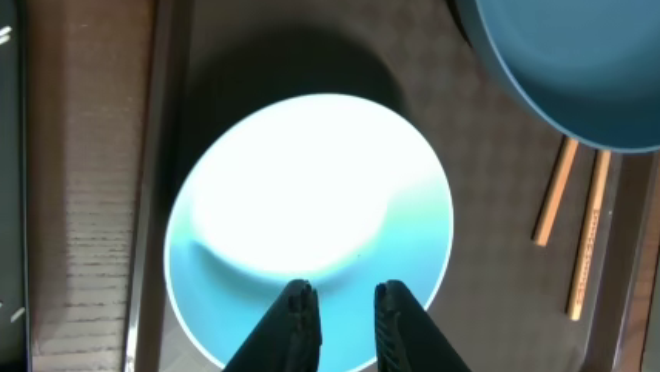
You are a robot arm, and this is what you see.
Operator: Where does the matte brown tray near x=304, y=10 sit, left or right, with respect to the gripper? Answer in JSON.
Robot: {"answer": "left"}
Operator: If the gripper moves 10 in in the direction it points, is it still short of the small light blue bowl near x=323, y=133, or not? Answer in JSON.
Robot: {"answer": false}
Operator: Along the gripper's pointing direction, how far is the fingertip plane from the matte brown tray (inches)? Answer in JSON.
Robot: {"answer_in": 6.4}
Operator: sideways move needed to align with the small light blue bowl near x=323, y=133 (inches)? Answer in JSON. Positive means right.
Robot: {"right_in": -0.3}
Operator: quick one: wrist camera frame, up or down for the fingers to point at the matte brown tray
Answer in JSON.
Robot: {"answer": "up"}
